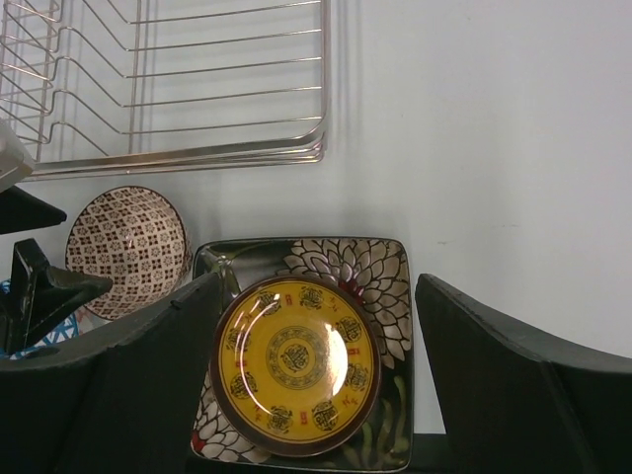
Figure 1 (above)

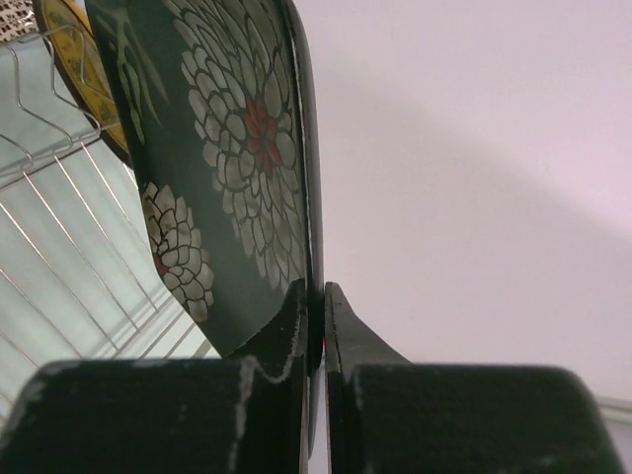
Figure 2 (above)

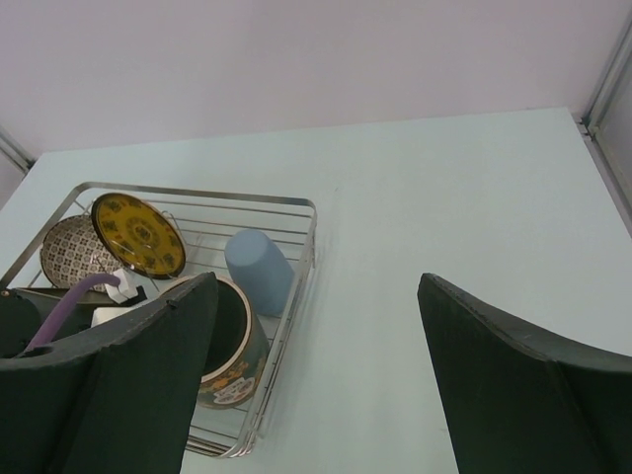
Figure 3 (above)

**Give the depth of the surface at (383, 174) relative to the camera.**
63.9 cm

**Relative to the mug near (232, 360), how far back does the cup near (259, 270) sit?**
11.4 cm

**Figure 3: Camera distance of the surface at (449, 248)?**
53.6 cm

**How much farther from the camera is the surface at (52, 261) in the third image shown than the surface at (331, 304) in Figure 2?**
41.3 cm

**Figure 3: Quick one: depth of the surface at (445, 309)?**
12.0 cm

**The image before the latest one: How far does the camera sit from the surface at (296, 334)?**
8.8 cm

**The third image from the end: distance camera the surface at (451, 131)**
35.6 cm

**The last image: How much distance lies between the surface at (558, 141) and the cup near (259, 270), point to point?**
52.9 cm

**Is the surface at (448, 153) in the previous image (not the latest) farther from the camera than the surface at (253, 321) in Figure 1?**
yes

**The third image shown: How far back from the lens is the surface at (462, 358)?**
10.6 cm

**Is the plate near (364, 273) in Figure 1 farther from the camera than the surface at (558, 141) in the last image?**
no

